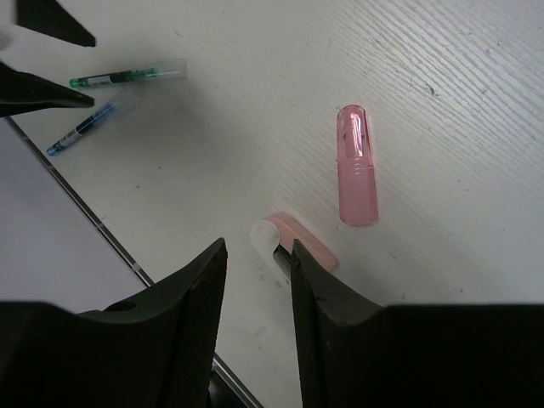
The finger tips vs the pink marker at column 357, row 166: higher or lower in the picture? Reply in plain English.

In the picture, the finger tips appear lower than the pink marker at column 357, row 166.

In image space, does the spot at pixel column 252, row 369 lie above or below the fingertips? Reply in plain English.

In the picture, the spot at pixel column 252, row 369 is below the fingertips.

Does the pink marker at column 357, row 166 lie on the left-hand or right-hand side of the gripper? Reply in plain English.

To center on the pink marker at column 357, row 166, the arm must translate right.

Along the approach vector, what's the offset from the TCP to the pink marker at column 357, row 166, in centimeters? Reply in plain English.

The forward distance from the fingertips along the gripper's axis to the pink marker at column 357, row 166 is 9.2 centimeters.

